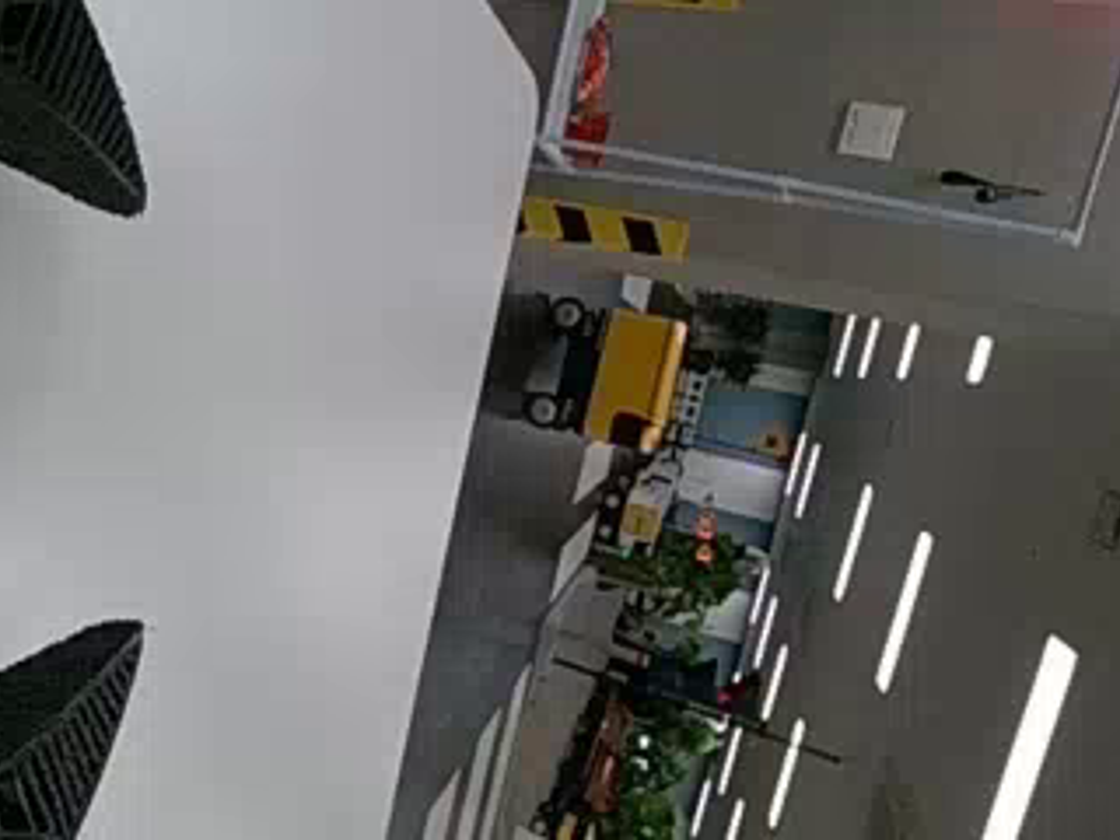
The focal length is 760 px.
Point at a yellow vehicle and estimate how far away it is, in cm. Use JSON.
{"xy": [607, 393], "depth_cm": 407.8}
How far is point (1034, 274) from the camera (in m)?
1.726
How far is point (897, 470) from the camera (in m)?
7.065
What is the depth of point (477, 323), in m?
0.560
